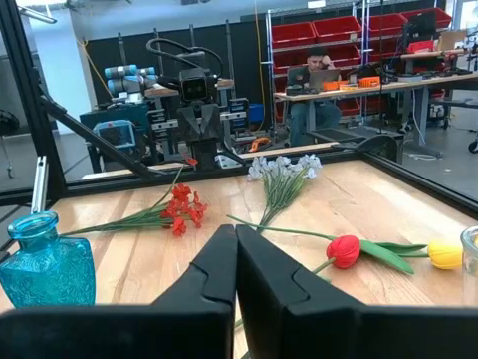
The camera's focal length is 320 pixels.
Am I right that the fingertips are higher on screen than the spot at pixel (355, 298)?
yes
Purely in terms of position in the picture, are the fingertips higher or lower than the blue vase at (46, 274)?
higher
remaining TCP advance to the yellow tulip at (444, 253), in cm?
20.4 cm
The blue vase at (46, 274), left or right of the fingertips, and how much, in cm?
left 15.2 cm
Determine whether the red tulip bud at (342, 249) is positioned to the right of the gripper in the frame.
yes
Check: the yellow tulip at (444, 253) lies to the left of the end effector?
no
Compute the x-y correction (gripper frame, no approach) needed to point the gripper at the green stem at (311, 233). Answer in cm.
right 14.2 cm, down 17.7 cm
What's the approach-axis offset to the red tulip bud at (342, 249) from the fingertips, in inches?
9.0 in
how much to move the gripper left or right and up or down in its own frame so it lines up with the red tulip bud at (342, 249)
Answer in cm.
right 15.0 cm, down 15.1 cm
